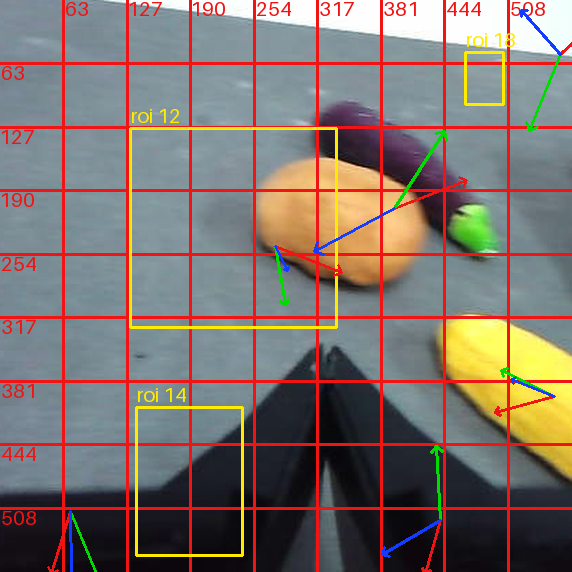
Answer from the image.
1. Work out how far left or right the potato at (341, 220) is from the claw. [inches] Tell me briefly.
Approximately 0.3 in to the right.
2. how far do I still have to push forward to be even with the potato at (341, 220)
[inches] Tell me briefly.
Around 6.8 in to go.
